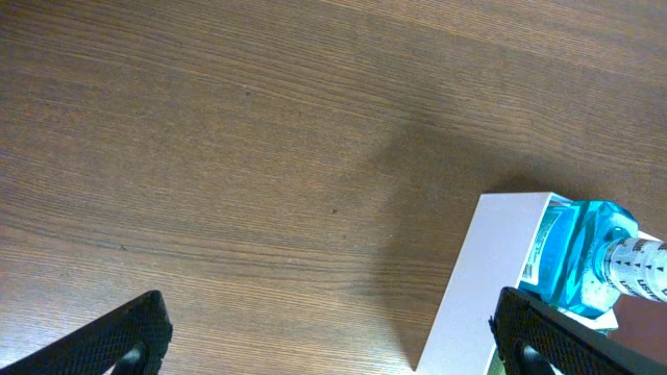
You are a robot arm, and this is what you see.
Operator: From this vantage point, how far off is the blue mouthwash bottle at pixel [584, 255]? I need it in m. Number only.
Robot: 0.212
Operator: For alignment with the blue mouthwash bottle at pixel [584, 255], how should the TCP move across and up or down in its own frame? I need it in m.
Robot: right: 0.159, down: 0.060
